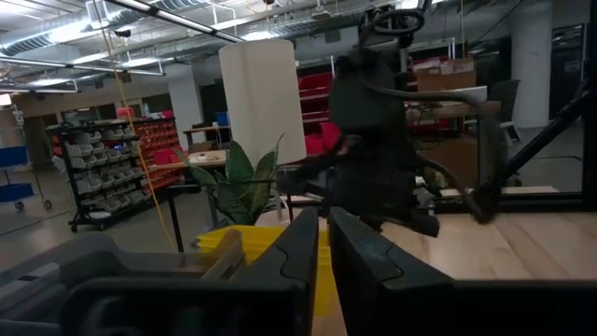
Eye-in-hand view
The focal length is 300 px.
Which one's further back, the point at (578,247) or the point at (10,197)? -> point at (10,197)
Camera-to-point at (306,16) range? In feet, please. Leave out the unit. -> 14.3
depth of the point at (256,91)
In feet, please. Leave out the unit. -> 2.0
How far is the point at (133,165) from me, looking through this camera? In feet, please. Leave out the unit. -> 12.0
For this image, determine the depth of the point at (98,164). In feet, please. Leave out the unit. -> 11.4
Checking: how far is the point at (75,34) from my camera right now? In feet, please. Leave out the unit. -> 13.0
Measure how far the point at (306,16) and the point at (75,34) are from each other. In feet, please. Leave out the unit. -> 10.3
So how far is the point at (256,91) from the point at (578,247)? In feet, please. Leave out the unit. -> 2.1
